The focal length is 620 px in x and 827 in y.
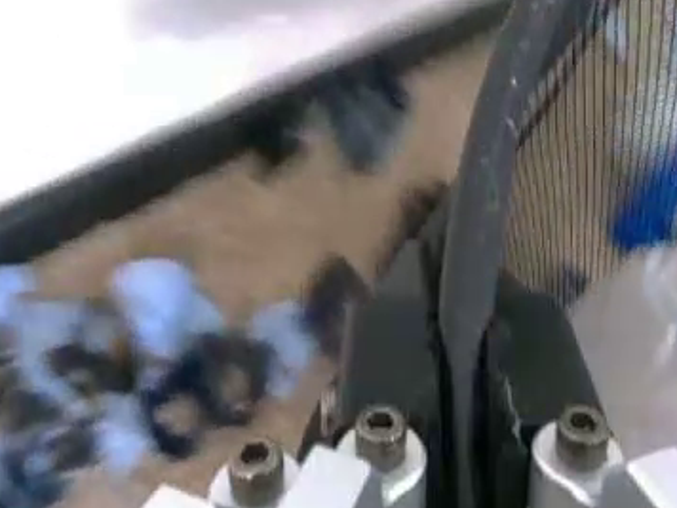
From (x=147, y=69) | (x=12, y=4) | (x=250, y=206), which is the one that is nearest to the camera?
(x=12, y=4)

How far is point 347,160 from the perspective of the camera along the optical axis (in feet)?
1.648

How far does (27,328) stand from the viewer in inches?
15.82

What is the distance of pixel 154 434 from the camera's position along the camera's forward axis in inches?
15.94

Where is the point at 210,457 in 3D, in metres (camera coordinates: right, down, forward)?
(-0.083, 0.100, 0.409)

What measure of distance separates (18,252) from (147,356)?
0.092 meters

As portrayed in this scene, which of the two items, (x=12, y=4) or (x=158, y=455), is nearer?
(x=12, y=4)

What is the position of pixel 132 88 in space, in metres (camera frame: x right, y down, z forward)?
(-0.116, -0.070, 0.364)

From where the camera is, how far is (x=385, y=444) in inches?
3.56

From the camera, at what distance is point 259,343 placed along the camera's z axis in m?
0.439

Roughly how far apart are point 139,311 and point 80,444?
0.236ft

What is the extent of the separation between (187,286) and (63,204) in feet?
0.282

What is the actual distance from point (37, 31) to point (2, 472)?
0.201 meters

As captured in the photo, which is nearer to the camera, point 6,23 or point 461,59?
point 6,23

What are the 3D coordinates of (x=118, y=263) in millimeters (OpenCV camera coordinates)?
(-147, 5, 431)

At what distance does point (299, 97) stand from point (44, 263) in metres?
0.192

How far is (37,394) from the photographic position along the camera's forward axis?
395 mm

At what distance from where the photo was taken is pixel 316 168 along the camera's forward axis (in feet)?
1.624

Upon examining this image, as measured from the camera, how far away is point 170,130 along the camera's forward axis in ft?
1.349

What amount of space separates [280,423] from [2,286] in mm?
185

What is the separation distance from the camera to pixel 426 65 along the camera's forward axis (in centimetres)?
54.1

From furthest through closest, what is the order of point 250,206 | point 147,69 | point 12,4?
1. point 250,206
2. point 147,69
3. point 12,4

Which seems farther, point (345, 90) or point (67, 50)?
point (345, 90)
